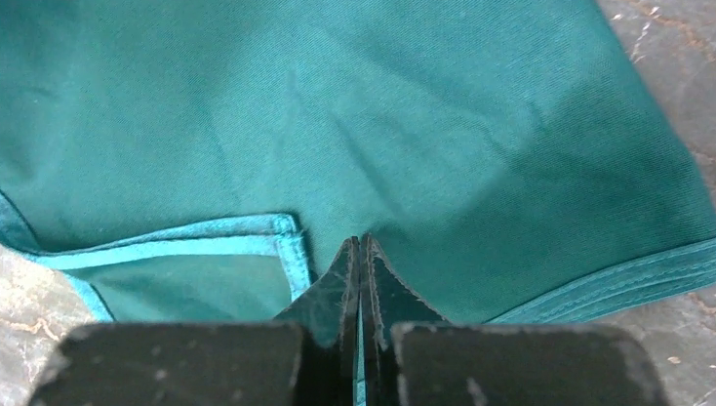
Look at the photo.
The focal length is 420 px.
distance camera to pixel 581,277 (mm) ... 142
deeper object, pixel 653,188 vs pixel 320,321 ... pixel 653,188
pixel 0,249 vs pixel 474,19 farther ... pixel 0,249
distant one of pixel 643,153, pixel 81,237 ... pixel 81,237
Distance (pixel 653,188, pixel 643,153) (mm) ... 12
